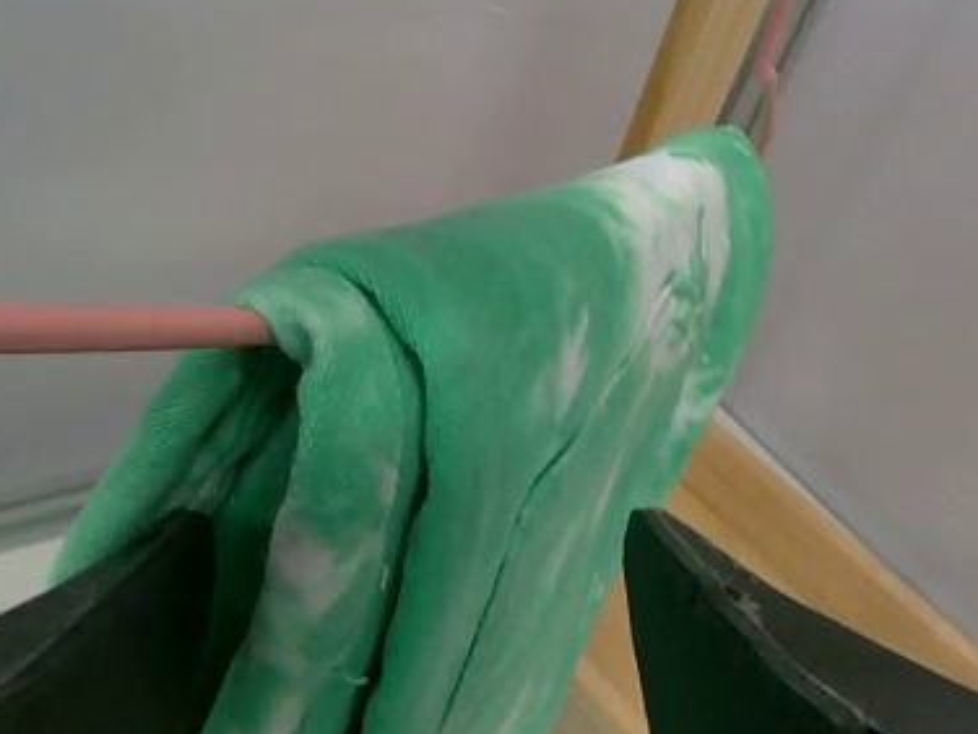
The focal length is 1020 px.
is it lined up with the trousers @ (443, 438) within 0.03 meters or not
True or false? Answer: true
